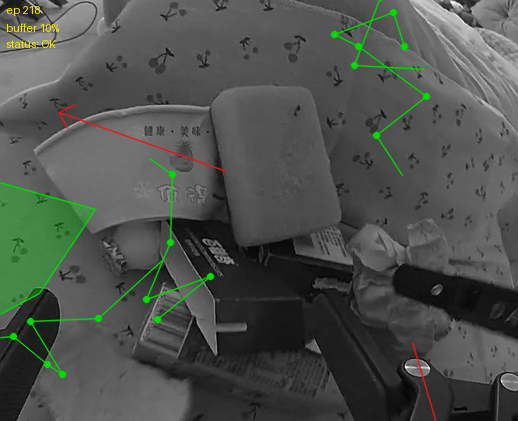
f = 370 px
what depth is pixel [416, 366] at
About 77mm.
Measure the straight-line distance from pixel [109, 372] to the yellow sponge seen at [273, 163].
About 139mm.
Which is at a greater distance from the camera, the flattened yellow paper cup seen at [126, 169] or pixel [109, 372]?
The flattened yellow paper cup seen at [126, 169].
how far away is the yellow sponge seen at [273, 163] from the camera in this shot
About 191mm.
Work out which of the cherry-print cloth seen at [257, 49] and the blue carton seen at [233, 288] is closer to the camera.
The blue carton.
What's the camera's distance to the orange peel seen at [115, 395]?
About 157mm.
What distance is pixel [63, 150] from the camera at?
About 198mm.
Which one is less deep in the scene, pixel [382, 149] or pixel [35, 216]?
Pixel [35, 216].
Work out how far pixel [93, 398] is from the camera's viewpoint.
About 151mm.
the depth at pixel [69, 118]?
About 246mm.
